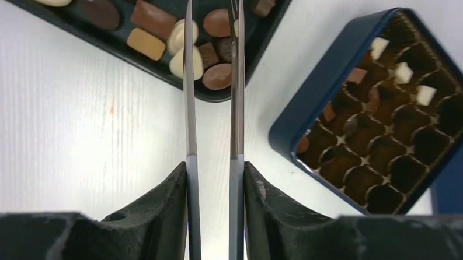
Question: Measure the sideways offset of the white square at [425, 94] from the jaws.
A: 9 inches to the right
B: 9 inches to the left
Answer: A

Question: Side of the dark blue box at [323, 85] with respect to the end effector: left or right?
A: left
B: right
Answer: B

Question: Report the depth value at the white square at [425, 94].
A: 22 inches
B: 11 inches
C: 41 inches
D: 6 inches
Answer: B

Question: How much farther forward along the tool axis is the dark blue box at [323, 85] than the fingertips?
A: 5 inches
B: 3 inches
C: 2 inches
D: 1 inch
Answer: A

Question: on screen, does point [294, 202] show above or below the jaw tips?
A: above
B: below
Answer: B

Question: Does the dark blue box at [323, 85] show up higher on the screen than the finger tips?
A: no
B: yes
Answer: B

